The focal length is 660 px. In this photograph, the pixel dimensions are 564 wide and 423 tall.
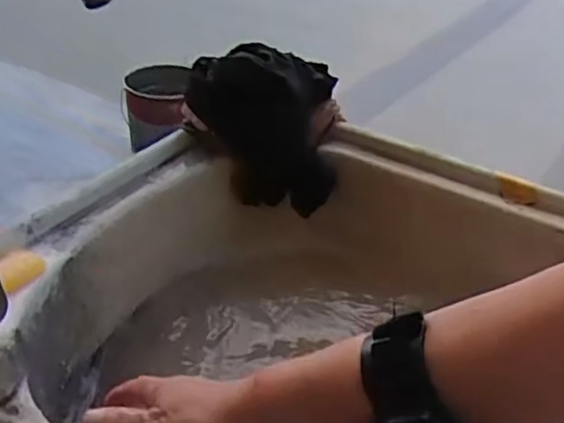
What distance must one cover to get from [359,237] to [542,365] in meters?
0.507

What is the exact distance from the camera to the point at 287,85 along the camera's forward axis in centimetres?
78.1

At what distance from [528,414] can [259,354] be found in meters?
0.437

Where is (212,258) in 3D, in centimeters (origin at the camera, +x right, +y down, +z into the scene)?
(-8.8, 5.9, 83.5)

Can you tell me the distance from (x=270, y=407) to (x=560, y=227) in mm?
473

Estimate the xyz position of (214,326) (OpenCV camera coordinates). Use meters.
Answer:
(-0.075, 0.128, 0.741)

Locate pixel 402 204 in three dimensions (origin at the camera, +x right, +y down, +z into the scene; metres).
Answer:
(0.143, -0.009, 0.782)

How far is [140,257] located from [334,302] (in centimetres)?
23.2

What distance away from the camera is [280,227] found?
0.837m

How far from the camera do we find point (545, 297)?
1.019 ft

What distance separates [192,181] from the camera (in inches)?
31.74

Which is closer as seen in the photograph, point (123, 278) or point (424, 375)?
point (424, 375)

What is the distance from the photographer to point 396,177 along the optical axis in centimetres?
79.2

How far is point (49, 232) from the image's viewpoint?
66.0cm

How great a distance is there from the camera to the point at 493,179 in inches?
29.98

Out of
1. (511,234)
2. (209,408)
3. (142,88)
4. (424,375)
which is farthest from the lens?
(142,88)

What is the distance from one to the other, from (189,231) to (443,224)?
0.306m

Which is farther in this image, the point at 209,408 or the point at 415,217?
the point at 415,217

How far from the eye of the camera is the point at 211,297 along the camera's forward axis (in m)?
0.833

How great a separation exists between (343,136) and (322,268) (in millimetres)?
171

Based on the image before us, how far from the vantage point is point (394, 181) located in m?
0.790

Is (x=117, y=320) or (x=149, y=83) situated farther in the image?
(x=149, y=83)

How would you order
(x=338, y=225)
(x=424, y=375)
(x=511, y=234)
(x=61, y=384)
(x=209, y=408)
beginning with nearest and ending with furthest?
(x=424, y=375)
(x=209, y=408)
(x=61, y=384)
(x=511, y=234)
(x=338, y=225)
